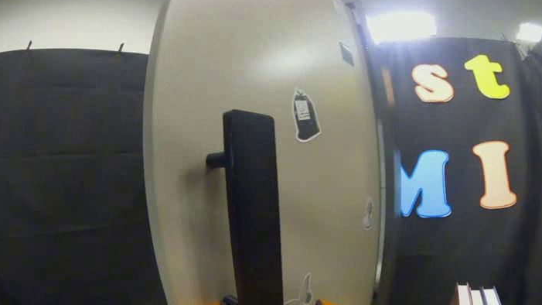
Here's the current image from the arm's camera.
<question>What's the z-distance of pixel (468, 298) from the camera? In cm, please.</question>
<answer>31.0 centimeters</answer>
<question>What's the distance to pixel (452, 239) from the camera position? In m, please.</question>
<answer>0.728 meters</answer>
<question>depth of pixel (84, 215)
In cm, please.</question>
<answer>84.7 centimeters</answer>
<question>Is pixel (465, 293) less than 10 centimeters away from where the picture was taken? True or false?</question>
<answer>false</answer>
